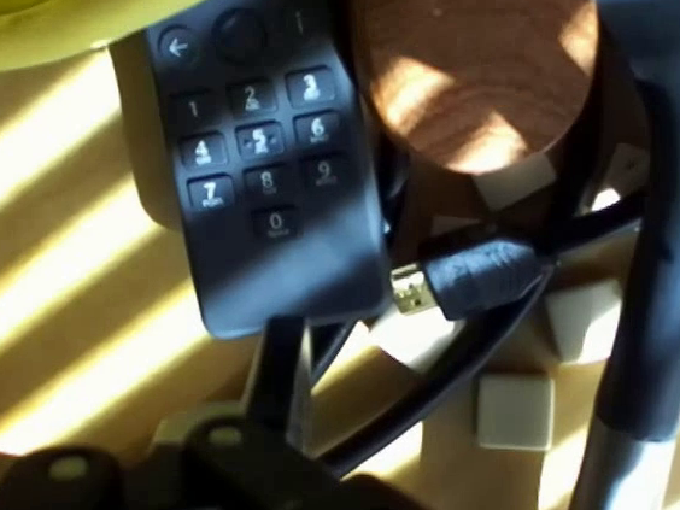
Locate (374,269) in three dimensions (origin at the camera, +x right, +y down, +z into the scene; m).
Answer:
(0.008, 0.003, 0.191)

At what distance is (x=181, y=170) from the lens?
195 millimetres

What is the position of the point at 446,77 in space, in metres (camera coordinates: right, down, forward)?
(0.022, -0.036, 0.177)

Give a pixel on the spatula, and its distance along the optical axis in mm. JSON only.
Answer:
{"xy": [674, 255], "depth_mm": 174}

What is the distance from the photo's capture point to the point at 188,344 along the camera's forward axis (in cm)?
22.5

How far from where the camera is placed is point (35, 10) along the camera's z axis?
15.4 centimetres

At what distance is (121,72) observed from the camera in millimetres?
217

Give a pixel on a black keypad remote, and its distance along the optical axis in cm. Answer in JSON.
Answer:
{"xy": [273, 267], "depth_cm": 19.4}

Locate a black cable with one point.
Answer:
[384, 426]

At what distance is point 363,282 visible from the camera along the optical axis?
19.2cm

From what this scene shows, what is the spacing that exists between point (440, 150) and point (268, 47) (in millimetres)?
43

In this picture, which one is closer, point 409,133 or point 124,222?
point 409,133

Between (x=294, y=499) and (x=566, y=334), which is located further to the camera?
(x=566, y=334)

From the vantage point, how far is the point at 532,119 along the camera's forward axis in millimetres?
181

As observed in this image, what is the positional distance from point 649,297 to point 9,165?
0.156m

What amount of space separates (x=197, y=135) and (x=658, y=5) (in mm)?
102

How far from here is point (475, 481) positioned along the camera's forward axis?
223 mm

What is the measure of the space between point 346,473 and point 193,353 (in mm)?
49

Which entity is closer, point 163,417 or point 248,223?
point 248,223

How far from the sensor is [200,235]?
195 millimetres
